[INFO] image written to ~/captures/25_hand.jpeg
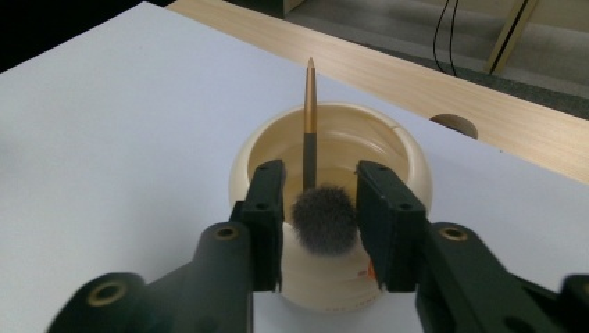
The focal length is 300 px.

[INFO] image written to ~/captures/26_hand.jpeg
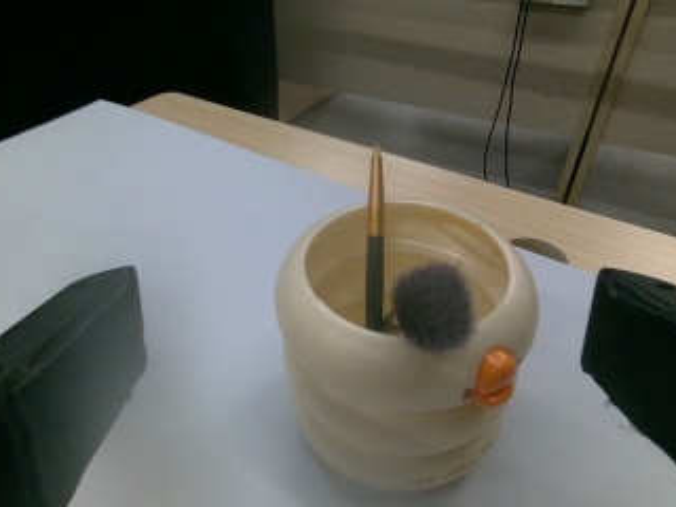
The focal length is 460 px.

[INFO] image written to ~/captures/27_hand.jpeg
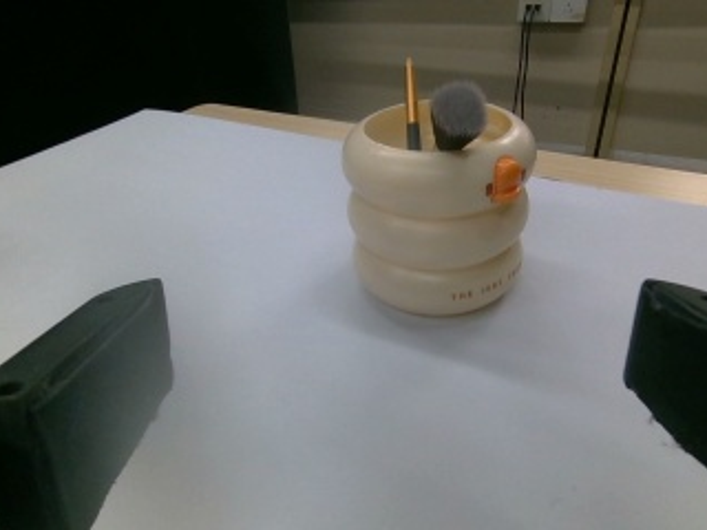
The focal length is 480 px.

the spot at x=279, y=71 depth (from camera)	1.409 metres
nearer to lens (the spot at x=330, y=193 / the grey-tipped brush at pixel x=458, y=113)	The grey-tipped brush at pixel x=458, y=113
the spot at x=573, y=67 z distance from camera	1.331 metres
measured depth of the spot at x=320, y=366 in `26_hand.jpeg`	0.168 metres
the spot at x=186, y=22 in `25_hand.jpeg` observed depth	0.463 metres
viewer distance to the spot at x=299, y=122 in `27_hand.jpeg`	0.636 metres
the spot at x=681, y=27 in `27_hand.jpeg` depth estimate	1.172 metres
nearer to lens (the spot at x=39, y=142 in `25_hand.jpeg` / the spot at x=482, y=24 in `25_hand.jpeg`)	The spot at x=39, y=142 in `25_hand.jpeg`
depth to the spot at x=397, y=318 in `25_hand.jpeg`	0.190 metres
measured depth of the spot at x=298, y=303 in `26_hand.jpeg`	0.171 metres
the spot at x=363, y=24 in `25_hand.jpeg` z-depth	1.660 metres
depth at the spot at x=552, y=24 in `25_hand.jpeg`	1.071 metres
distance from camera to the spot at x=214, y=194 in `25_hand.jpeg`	0.263 metres
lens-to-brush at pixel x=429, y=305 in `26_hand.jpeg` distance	0.130 metres
